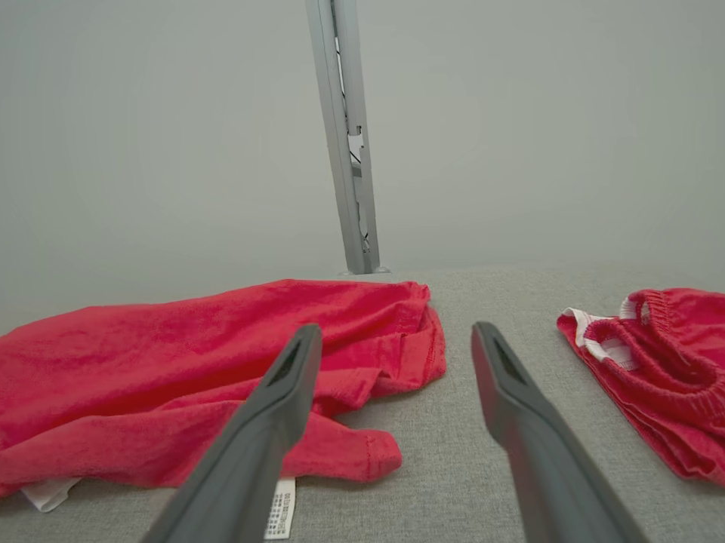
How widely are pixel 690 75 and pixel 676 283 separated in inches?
16.37

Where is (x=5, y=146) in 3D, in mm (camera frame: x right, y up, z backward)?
(-631, 221, -675)

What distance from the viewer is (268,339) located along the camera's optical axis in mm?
269

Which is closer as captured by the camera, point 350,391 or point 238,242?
point 350,391

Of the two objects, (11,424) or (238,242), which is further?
(238,242)

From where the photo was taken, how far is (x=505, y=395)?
0.262 ft

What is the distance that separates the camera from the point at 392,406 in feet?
0.776

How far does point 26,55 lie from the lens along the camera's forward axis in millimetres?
604

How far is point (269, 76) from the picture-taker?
1.967 ft

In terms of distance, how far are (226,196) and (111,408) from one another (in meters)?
0.516

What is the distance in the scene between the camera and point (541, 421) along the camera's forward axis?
72 millimetres

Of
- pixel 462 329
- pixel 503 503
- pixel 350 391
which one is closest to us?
pixel 503 503

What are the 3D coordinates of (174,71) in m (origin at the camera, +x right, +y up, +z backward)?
(-0.298, 0.318, -0.605)

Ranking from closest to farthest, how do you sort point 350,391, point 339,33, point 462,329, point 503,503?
point 503,503 → point 350,391 → point 462,329 → point 339,33

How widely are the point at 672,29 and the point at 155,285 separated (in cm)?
100.6

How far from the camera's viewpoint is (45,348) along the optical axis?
0.917 ft

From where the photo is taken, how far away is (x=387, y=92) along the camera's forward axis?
23.63 inches

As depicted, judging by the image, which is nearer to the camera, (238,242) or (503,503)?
(503,503)

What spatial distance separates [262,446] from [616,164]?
736 millimetres

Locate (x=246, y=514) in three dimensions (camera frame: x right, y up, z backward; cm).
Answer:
(-1.9, -4.0, -6.2)

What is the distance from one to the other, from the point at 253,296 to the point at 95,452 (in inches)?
5.30

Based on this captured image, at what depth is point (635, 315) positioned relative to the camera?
0.858 feet

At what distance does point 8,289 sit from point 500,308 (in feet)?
3.286
